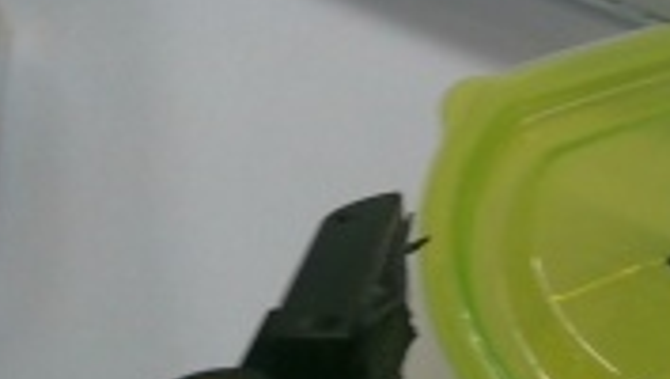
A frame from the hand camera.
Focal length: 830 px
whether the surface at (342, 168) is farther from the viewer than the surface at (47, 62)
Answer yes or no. No
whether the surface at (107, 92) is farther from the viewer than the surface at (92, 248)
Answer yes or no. Yes
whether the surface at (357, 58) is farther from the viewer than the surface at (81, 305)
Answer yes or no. Yes
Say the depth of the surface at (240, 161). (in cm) 25 cm
